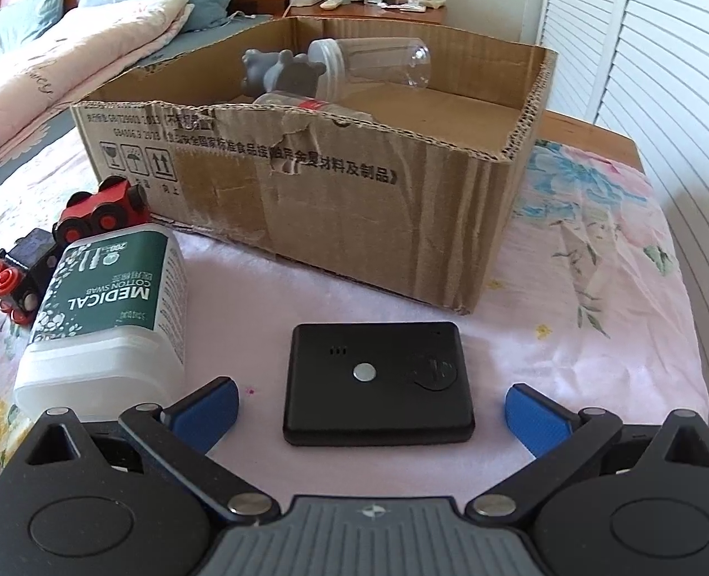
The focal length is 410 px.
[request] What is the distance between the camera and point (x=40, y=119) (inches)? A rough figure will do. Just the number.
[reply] 23
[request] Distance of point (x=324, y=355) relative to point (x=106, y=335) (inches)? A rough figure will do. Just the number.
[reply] 3
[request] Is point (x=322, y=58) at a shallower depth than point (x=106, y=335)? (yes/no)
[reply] No.
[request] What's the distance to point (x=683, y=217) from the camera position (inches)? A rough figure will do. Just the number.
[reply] 13
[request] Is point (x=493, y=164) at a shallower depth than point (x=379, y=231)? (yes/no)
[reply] Yes.
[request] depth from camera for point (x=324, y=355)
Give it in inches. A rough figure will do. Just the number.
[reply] 6
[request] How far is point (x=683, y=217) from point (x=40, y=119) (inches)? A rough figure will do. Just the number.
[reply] 41
